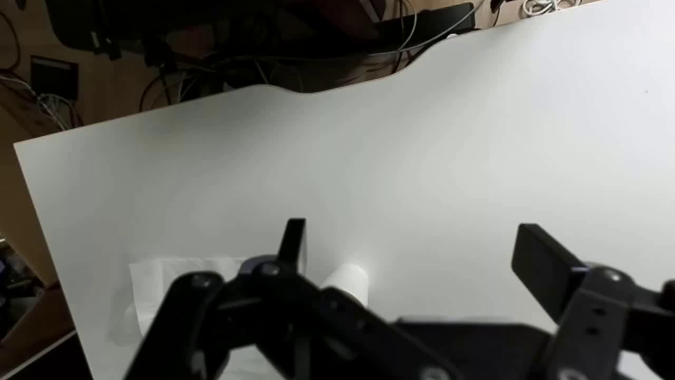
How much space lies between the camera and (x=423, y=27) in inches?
42.94

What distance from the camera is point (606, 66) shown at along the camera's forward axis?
46.5 centimetres

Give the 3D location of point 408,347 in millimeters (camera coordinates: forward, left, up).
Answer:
(76, -14, -31)

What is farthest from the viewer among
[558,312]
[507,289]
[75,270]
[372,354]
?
[75,270]

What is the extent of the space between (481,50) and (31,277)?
1371 millimetres

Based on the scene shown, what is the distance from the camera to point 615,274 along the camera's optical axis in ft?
0.380

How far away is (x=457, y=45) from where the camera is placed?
0.492 m

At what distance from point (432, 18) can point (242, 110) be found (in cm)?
74.8

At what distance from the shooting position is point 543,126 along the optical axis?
492 millimetres

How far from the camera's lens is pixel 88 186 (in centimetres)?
65.4

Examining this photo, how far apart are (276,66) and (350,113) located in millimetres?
769

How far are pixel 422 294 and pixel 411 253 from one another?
0.217 feet

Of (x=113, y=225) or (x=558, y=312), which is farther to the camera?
(x=113, y=225)

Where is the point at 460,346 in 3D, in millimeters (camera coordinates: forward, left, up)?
(88, -27, -35)

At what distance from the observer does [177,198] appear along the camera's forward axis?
2.039 feet

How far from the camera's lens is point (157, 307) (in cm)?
66.0

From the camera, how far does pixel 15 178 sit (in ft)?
3.748

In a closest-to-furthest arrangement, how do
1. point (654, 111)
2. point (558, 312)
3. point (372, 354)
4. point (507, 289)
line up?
1. point (372, 354)
2. point (558, 312)
3. point (654, 111)
4. point (507, 289)

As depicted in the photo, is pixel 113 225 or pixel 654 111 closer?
pixel 654 111

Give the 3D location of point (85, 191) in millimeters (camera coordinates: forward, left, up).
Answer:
(658, 433, 0)

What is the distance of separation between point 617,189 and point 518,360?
0.515 metres

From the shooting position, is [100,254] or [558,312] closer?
[558,312]
